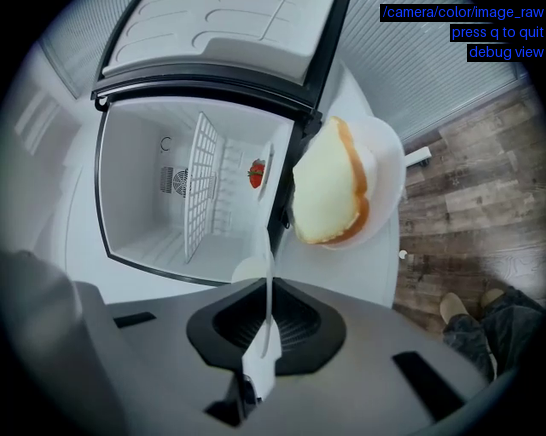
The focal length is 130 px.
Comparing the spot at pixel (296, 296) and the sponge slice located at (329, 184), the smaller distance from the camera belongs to the spot at pixel (296, 296).
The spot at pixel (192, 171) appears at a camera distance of 239 mm.
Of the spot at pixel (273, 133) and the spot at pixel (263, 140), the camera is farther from the spot at pixel (263, 140).
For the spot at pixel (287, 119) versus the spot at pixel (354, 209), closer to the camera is the spot at pixel (354, 209).
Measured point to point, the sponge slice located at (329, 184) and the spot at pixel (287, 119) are 172 mm apart.
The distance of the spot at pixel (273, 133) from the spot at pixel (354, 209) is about 259 mm.
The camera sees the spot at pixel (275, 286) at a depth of 97 mm.
